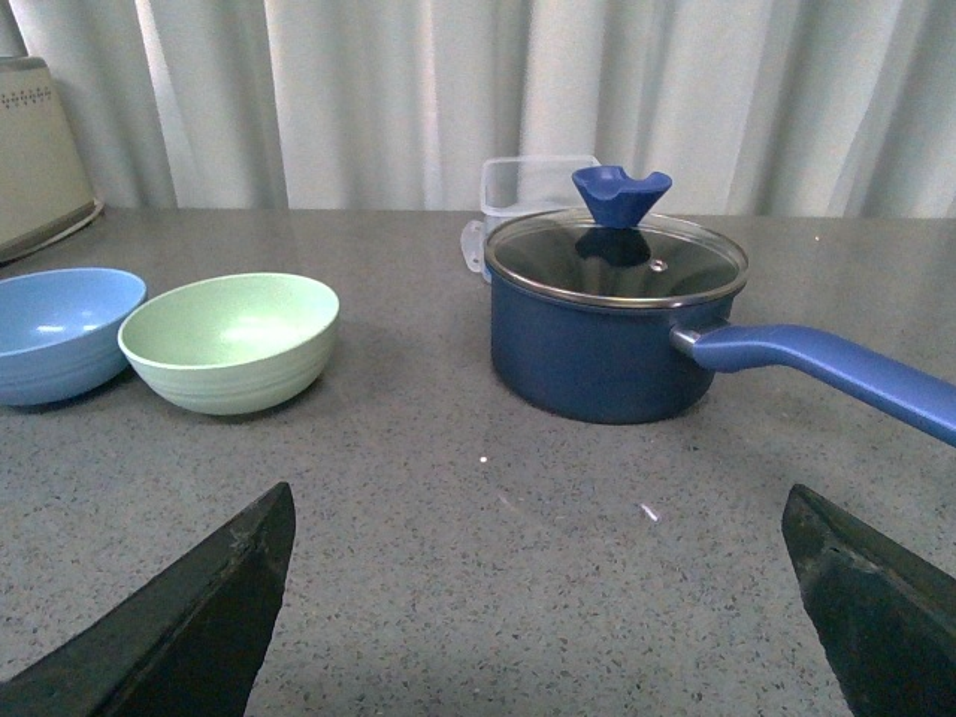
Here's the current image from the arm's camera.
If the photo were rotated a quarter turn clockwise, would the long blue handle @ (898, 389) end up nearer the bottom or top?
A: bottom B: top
A
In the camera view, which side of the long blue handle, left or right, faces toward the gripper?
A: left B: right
A
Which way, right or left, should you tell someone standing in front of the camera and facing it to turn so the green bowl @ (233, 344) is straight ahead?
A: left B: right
B
